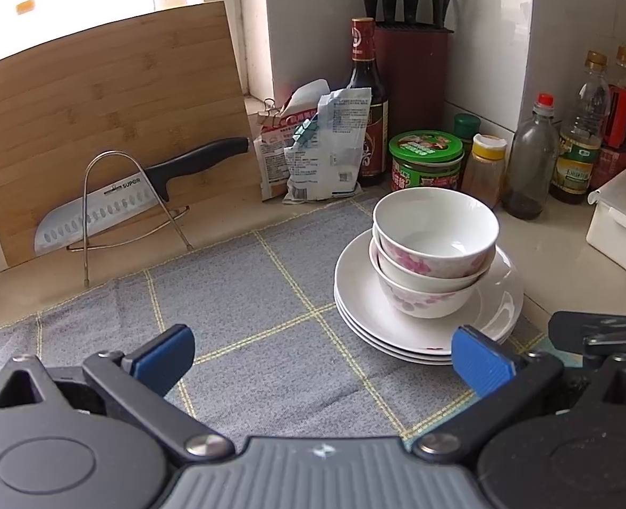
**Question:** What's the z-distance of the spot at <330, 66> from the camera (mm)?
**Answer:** Approximately 562mm.

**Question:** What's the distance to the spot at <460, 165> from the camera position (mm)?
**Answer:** Maybe 530mm.

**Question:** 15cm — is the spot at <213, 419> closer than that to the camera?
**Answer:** nope

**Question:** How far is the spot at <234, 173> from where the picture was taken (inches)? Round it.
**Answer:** It's about 19in away.

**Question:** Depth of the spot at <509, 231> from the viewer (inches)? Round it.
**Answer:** Looks like 19in.

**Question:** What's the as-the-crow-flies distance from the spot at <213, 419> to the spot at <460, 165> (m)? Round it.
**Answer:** Approximately 0.45m.

